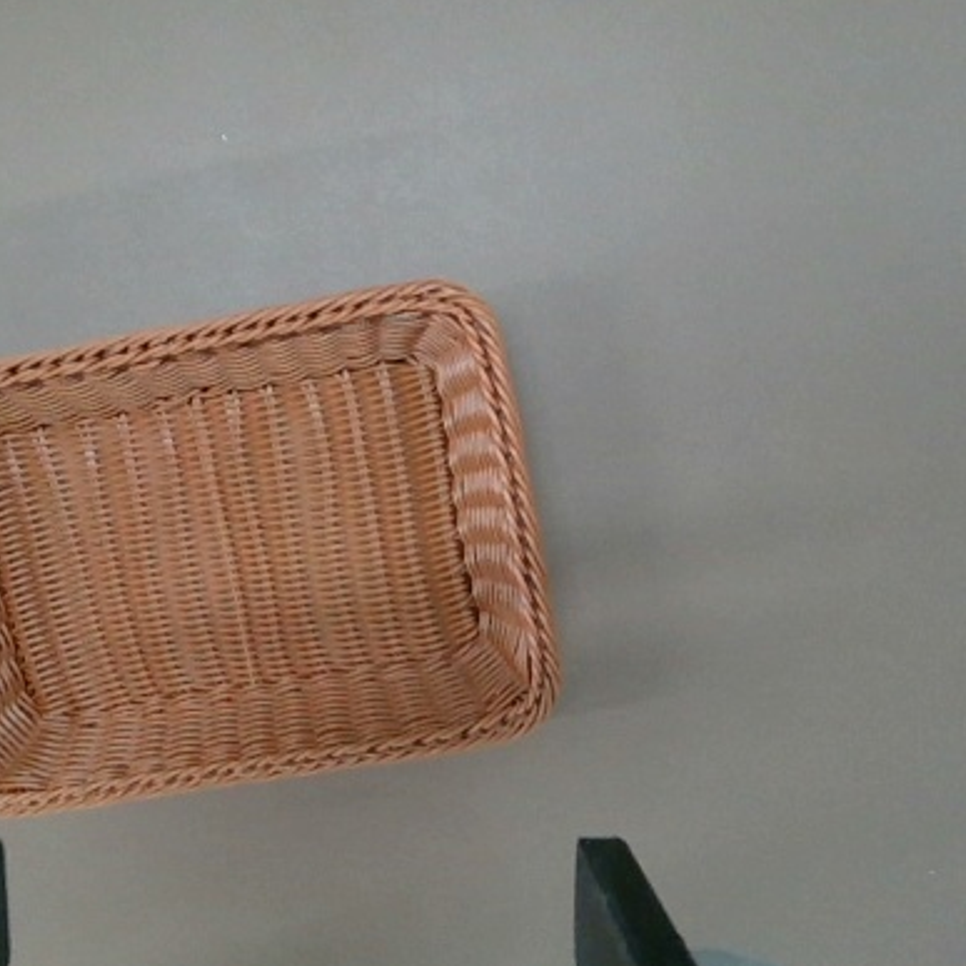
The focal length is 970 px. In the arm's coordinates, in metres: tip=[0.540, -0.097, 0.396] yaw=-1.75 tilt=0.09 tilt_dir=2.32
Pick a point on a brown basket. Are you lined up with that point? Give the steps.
Brown basket: at (208, 545)
Going straight down, the gripper lands at: (375, 490)
Gap right in the picture ≈ -0.098 m
Gap up in the picture ≈ -0.031 m
Picture right, in the arm's axes = (cos(yaw), sin(yaw)) = (cos(-1.75), sin(-1.75)) = (-0.178, -0.984)
Picture up, in the arm's axes = (-sin(yaw), cos(yaw)) = (0.984, -0.178)
Move = gap right × picture right + gap up × picture up = -0.098 × (-0.178, -0.984) + (-0.031) × (0.984, -0.178) = (-0.013, 0.102) m
Goal = tip + move = (0.540, -0.097) + (-0.013, 0.102) = (0.527, 0.005) m
Length of the move = √((-0.013)² + 0.102²) = 0.103 m
Lined up (within 0.02 m)? 0.103 ≥ 0.02, so no
